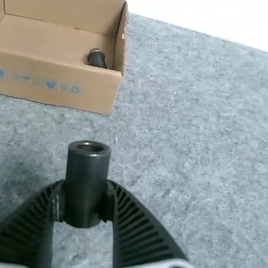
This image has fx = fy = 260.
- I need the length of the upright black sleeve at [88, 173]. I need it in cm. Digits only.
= 4.2
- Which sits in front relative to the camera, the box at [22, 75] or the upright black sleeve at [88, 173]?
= upright black sleeve
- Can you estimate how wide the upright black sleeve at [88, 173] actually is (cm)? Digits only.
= 2.0
